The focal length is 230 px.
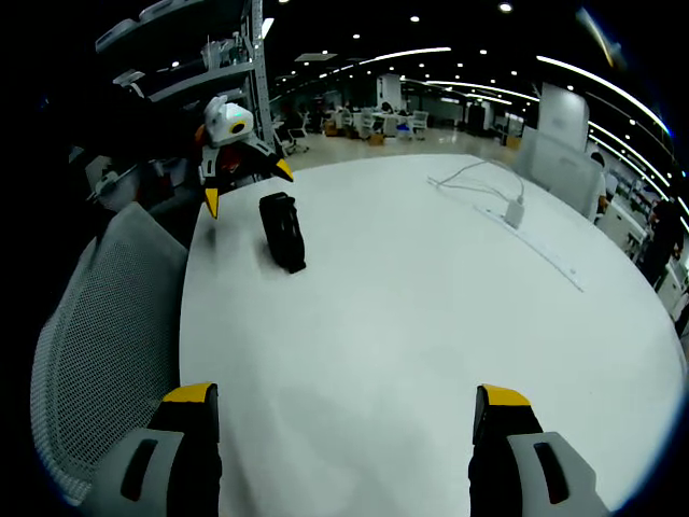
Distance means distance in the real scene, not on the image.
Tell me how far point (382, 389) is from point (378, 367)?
0.068ft

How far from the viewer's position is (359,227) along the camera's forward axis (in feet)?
1.139

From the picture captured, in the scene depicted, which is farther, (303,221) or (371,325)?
(303,221)

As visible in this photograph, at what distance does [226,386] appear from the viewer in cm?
17.4

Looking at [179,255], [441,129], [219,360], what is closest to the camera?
[219,360]

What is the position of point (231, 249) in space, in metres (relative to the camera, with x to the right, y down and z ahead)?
(-0.186, -0.039, 0.332)

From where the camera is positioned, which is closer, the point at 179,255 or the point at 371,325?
the point at 371,325

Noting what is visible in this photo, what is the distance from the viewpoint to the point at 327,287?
0.854 feet

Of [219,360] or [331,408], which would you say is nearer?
[331,408]

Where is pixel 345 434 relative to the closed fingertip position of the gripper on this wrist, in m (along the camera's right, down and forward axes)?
(-0.006, 0.063, 0.020)

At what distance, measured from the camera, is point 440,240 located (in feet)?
1.034

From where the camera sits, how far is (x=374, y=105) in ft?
14.889

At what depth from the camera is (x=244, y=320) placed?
0.228m

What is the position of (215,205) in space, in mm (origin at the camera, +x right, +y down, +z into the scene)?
(-205, -106, 301)

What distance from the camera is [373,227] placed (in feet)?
1.132

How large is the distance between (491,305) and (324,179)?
475 millimetres

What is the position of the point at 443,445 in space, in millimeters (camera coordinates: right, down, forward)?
(75, 136, 130)

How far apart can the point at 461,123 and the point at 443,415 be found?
646.5cm

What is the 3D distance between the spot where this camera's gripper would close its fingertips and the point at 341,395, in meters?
0.060

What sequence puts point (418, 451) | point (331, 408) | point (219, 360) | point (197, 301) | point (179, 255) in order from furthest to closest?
point (179, 255) > point (197, 301) > point (219, 360) > point (331, 408) > point (418, 451)

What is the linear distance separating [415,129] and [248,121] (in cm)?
492.8

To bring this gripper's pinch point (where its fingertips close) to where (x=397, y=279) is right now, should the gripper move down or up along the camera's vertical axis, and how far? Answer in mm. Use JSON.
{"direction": "up", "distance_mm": 54}

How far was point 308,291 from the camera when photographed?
25.7 cm

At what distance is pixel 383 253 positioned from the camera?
0.981 feet

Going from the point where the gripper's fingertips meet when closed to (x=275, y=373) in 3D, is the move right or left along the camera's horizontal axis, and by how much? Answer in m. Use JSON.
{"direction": "left", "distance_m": 0.070}

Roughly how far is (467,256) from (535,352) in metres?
0.162

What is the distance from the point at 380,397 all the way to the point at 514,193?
606mm
